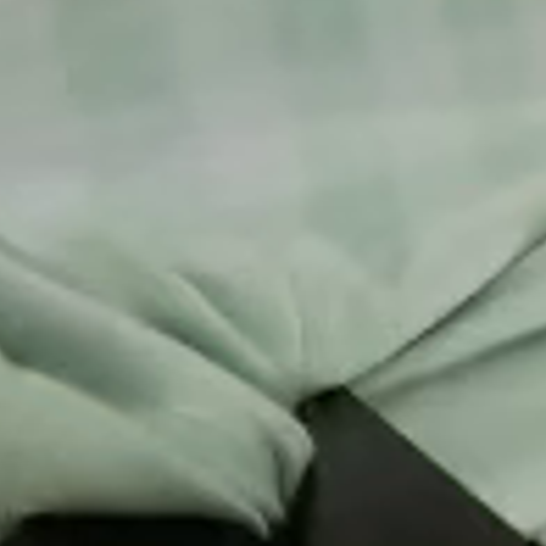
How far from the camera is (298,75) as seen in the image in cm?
41.9

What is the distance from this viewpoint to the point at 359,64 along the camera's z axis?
433 mm

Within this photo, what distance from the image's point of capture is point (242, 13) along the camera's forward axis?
406 millimetres

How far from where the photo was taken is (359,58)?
0.433 m

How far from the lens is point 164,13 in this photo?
15.36 inches

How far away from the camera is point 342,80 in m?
0.429

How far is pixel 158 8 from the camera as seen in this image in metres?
0.389
